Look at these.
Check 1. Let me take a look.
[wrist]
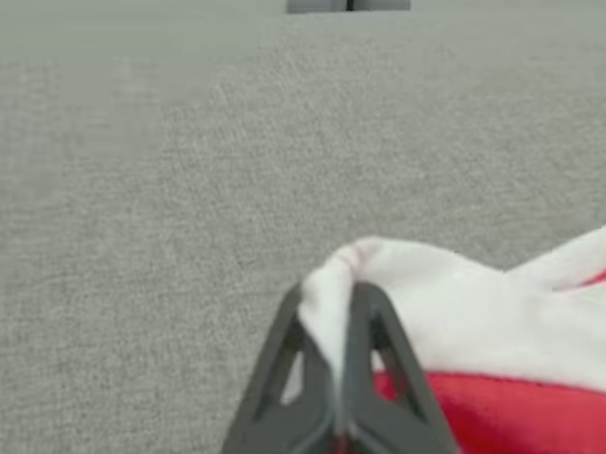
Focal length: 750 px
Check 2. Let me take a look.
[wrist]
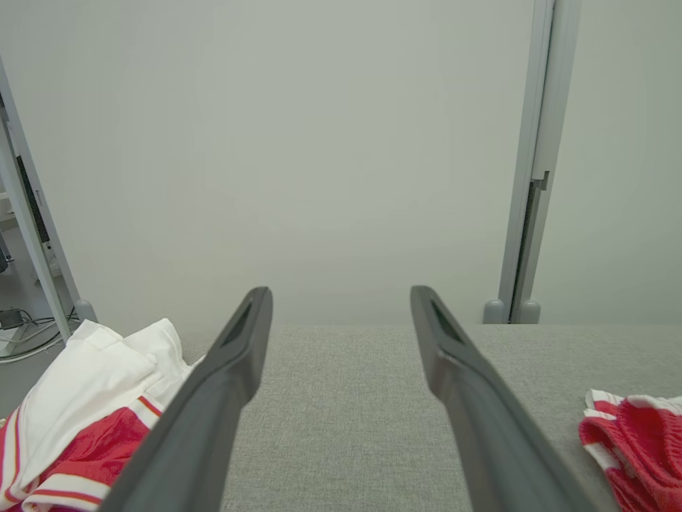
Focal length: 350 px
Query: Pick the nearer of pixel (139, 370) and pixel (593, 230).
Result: Pixel (139, 370) is nearer the lens.
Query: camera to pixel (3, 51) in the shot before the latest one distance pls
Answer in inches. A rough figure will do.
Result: 12 inches, roughly.
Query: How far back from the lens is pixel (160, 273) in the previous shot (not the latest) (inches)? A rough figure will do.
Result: 8 inches.
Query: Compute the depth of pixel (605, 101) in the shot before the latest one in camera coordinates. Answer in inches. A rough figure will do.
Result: I'd estimate 11 inches.
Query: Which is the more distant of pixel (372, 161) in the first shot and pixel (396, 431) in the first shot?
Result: Probably pixel (372, 161) in the first shot.
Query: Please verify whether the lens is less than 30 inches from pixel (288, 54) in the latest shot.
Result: Yes.
